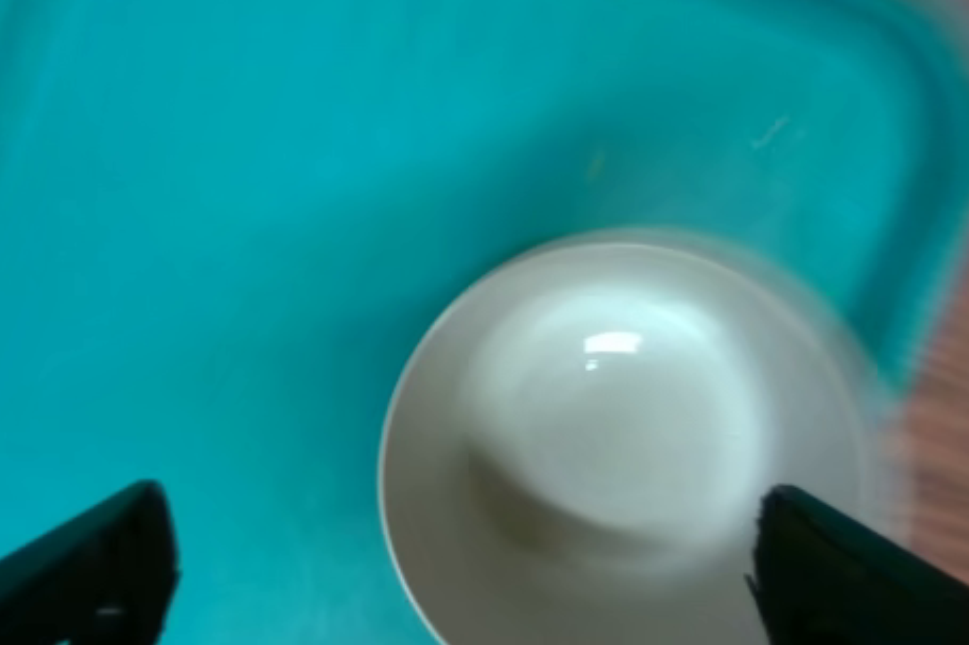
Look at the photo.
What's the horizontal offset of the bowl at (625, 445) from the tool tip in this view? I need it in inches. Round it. 2 in to the right
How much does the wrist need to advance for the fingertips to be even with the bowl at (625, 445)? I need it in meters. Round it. around 0.10 m
